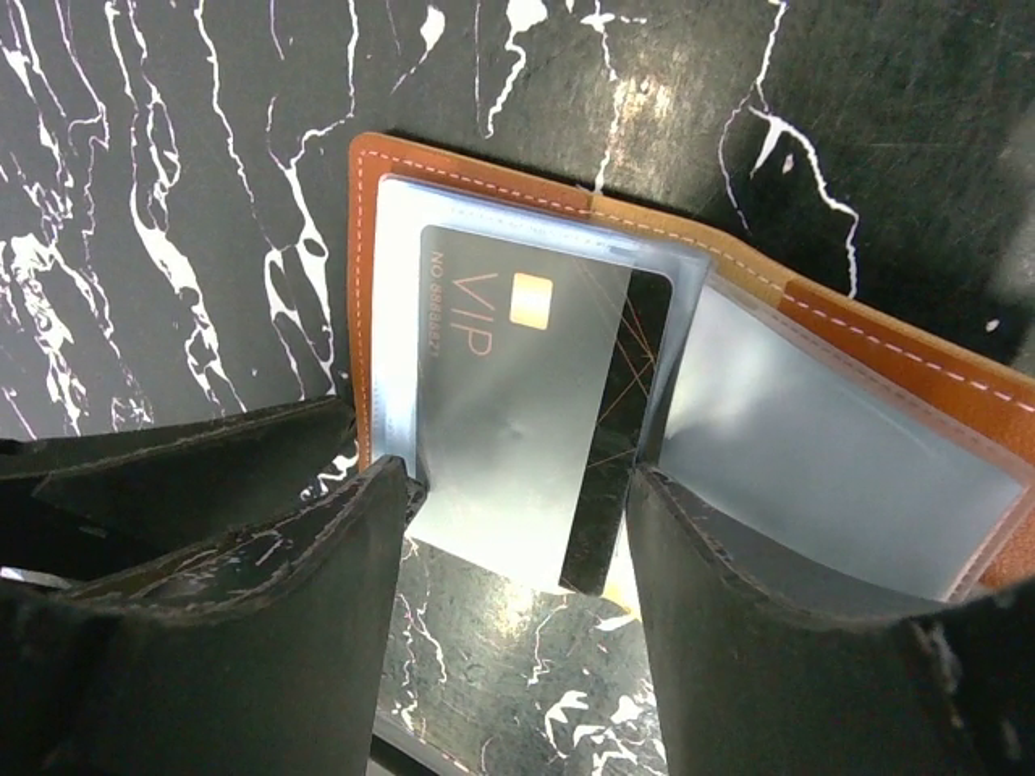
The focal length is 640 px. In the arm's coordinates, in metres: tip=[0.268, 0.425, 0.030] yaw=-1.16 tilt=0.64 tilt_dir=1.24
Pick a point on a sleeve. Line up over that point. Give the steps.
Sleeve: at (809, 453)
Spot straight below the gripper: (528, 465)
Error right in the image: about 0.060 m
Error up in the image: about 0.023 m
Image right, in the arm's axes = (cos(yaw), sin(yaw)) = (cos(-1.16), sin(-1.16)) = (0.399, -0.917)
Image up, in the arm's axes = (-sin(yaw), cos(yaw)) = (0.917, 0.399)
Move = error right * image right + error up * image up = 0.060 * (0.399, -0.917) + 0.023 * (0.917, 0.399) = (0.045, -0.046) m
Target = tip + move = (0.268, 0.425) + (0.045, -0.046) = (0.313, 0.379) m
Length of the move = sqrt(0.045^2 + (-0.046)^2) = 0.064 m
Lined up before moving (within 0.02 m)? 0.064 >= 0.02, so no
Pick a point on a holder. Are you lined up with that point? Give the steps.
Holder: at (906, 364)
Spot straight below the gripper: (528, 465)
Error right in the image: about 0.072 m
Error up in the image: about 0.042 m
Image right, in the arm's axes = (cos(yaw), sin(yaw)) = (cos(-1.16), sin(-1.16)) = (0.399, -0.917)
Image up, in the arm's axes = (-sin(yaw), cos(yaw)) = (0.917, 0.399)
Move = error right * image right + error up * image up = 0.072 * (0.399, -0.917) + 0.042 * (0.917, 0.399) = (0.067, -0.049) m
Target = tip + move = (0.268, 0.425) + (0.067, -0.049) = (0.335, 0.376) m
Length of the move = sqrt(0.067^2 + (-0.049)^2) = 0.083 m
Lined up (within 0.02 m)? 0.083 >= 0.02, so no
